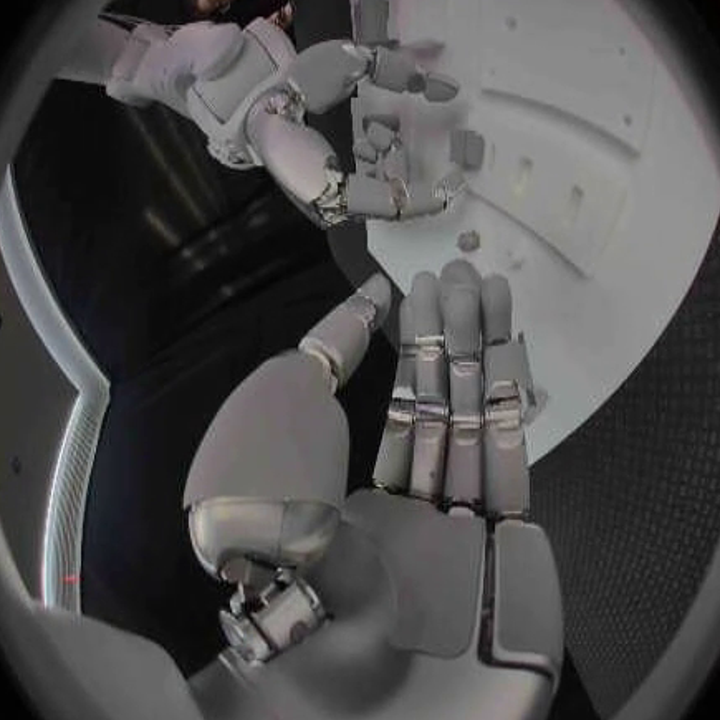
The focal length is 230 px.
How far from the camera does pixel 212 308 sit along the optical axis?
1.25m

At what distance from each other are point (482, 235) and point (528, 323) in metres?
0.07

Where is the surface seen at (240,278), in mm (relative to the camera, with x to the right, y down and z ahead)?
(-727, -397, 1229)

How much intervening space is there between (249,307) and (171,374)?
0.60 m

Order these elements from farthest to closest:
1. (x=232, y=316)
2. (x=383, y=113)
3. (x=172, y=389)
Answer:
(x=232, y=316)
(x=172, y=389)
(x=383, y=113)

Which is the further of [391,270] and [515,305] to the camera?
[391,270]

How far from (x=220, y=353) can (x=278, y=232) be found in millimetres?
627

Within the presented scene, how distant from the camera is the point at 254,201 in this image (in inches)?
39.20

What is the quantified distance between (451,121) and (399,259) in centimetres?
18.5

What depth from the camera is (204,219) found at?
3.043ft

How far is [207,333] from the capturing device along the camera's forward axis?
121.2 centimetres

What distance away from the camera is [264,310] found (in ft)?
3.99

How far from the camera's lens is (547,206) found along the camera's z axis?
0.10 meters

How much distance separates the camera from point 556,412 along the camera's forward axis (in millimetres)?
143

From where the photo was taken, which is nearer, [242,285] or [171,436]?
[171,436]

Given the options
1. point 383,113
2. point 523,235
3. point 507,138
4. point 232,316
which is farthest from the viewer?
point 232,316

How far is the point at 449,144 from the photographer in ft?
0.50

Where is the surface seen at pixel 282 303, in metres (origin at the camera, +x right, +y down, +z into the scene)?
(-0.435, -0.252, 1.199)

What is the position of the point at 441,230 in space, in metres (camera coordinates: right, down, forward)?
(0.084, -0.109, 0.211)

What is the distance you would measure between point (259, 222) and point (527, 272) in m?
1.29

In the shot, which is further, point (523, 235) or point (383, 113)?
point (383, 113)

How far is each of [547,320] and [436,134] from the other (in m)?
0.16

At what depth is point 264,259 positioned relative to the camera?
4.001 feet
